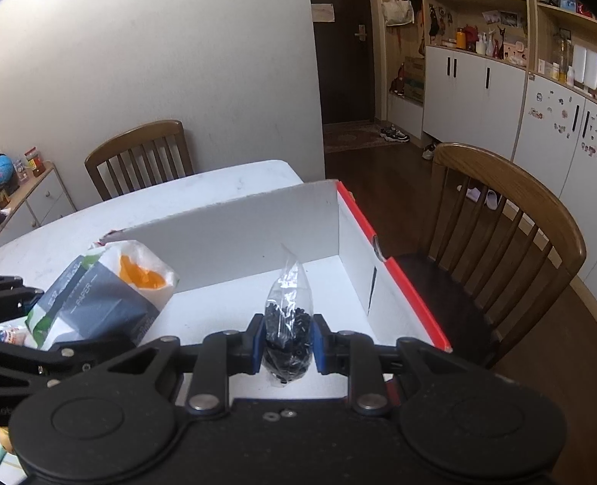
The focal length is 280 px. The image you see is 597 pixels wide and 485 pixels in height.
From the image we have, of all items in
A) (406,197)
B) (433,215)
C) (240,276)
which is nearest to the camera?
(240,276)

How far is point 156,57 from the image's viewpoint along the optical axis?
0.850 m

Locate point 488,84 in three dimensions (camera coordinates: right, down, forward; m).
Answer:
(1.239, -1.039, 1.331)

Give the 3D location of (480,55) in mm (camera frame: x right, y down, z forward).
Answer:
(1217, -1250, 1288)

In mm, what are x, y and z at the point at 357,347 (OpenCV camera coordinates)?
(20, 34, 88)

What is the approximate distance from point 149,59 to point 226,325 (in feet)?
3.663

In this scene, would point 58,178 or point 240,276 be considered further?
point 58,178

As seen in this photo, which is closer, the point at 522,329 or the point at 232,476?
the point at 232,476

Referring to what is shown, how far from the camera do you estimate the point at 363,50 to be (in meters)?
2.399

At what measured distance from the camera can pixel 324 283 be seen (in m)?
0.332

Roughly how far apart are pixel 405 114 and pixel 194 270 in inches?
107.08

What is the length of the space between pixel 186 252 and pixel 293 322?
0.220m

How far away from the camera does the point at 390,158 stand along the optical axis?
2.265 meters

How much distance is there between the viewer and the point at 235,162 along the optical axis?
1249 mm

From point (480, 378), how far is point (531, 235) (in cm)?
61.4

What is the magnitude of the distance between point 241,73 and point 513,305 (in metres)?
1.219

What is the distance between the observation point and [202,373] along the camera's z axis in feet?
0.217

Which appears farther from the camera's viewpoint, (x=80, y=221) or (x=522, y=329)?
(x=80, y=221)

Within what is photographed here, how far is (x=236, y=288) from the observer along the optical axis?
1.104ft

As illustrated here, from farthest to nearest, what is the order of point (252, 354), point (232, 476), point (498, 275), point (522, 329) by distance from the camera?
point (498, 275)
point (522, 329)
point (252, 354)
point (232, 476)

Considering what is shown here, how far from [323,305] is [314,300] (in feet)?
0.040

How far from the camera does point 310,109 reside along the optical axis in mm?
1190

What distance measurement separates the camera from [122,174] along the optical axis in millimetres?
1059
